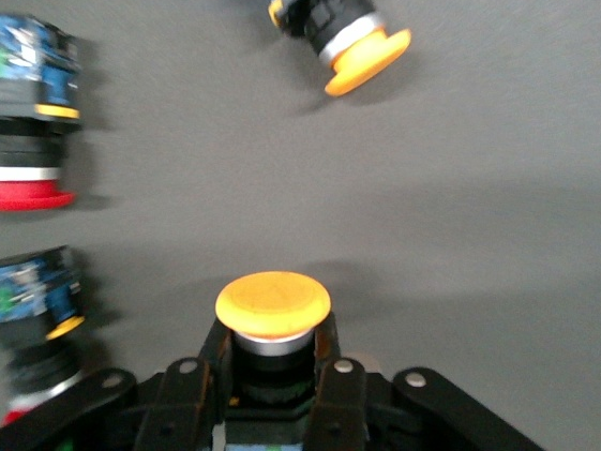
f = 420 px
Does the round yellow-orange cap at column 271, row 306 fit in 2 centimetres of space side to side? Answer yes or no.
no
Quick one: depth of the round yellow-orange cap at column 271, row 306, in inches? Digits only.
5.5
